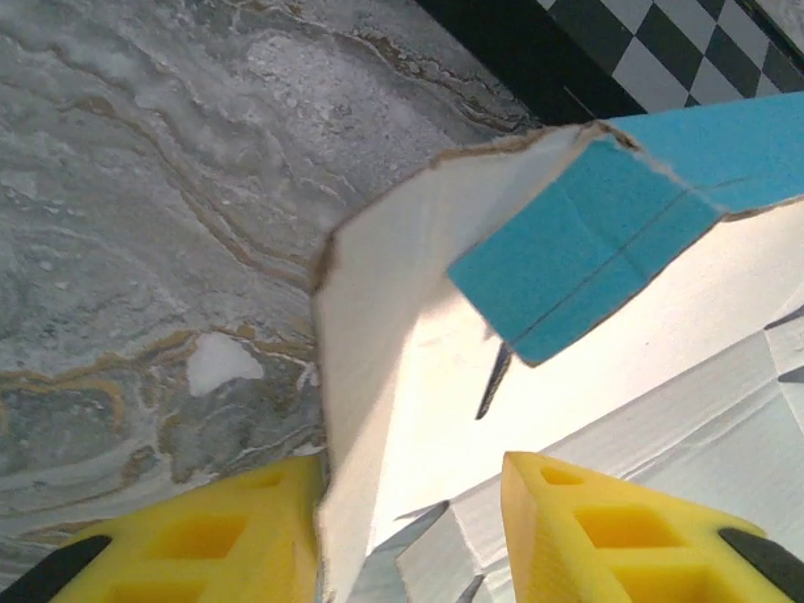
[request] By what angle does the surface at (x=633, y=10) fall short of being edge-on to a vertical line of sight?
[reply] Approx. 90 degrees.
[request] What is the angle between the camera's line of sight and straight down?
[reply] Approx. 32 degrees.
